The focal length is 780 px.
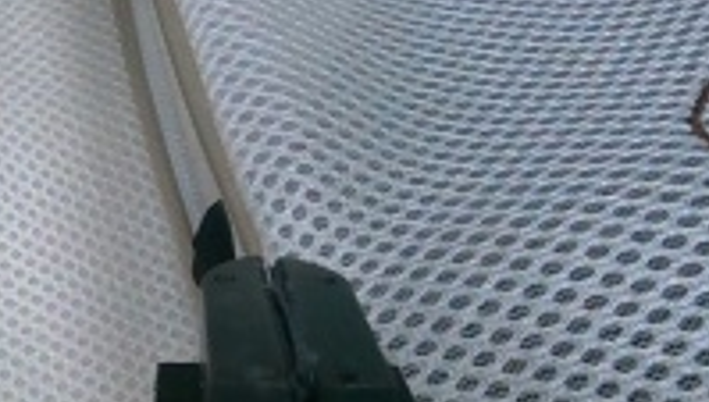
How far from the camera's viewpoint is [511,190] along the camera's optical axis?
197 millimetres

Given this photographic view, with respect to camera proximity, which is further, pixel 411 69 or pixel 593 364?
pixel 411 69

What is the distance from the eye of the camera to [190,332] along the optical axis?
0.173 meters

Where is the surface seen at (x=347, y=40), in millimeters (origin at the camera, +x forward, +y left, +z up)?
(211, 3, 42)

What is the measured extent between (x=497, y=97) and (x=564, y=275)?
5.4cm

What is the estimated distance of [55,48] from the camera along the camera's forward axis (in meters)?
0.201

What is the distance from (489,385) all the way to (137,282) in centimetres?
8.3

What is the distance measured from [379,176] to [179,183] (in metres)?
0.048

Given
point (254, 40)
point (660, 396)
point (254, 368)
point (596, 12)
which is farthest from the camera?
point (596, 12)

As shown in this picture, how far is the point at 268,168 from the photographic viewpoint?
0.577 ft

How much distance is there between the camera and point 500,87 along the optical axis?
0.216m

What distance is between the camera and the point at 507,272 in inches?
7.23

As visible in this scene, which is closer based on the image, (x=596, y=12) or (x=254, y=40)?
(x=254, y=40)

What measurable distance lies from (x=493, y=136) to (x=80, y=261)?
10.8 centimetres

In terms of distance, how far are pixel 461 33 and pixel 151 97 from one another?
87 millimetres

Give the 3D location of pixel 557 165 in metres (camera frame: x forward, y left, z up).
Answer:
(0.202, -0.048, 0.008)

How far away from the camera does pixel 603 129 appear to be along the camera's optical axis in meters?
0.210

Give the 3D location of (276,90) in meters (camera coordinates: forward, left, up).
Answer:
(0.187, 0.019, 0.026)

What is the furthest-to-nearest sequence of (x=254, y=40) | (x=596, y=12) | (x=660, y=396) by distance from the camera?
(x=596, y=12) → (x=254, y=40) → (x=660, y=396)

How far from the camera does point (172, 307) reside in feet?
0.573

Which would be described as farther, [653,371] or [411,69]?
[411,69]

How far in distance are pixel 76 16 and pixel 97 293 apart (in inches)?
3.08

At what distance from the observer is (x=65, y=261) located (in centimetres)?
18.0
